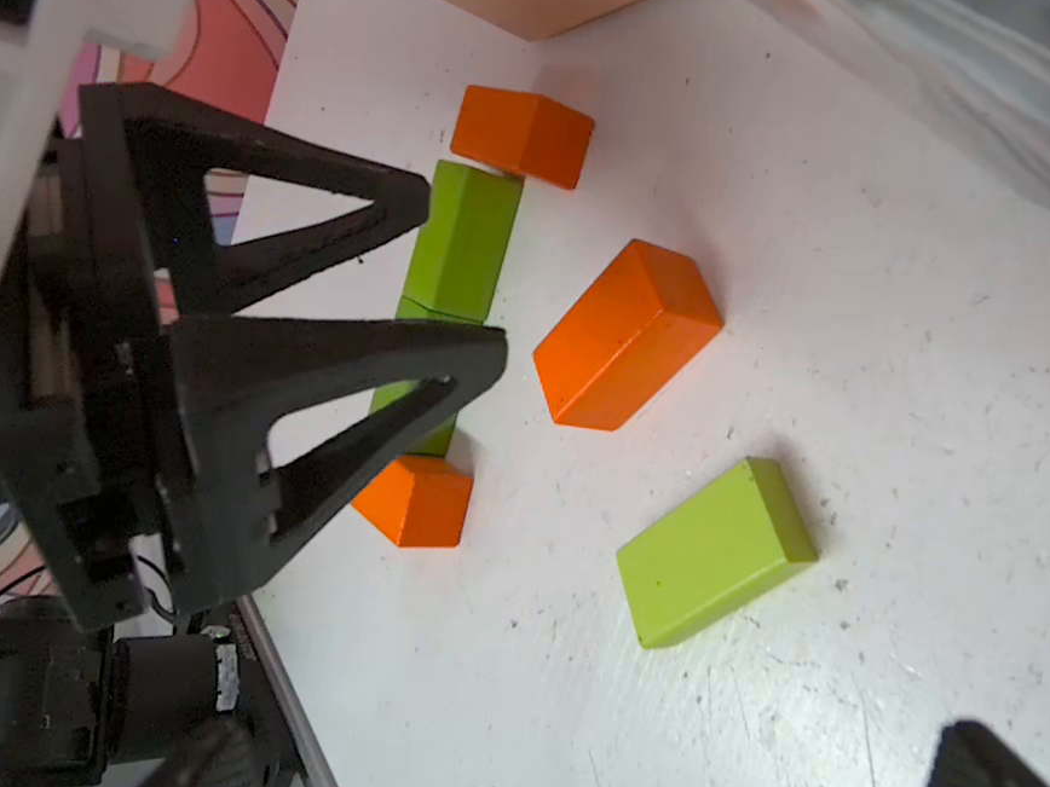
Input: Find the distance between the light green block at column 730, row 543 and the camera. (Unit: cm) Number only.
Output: 23
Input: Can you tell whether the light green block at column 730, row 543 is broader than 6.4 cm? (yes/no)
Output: no
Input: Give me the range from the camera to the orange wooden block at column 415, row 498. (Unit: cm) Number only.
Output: 34
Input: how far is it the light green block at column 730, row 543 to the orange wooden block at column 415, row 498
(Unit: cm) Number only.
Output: 16
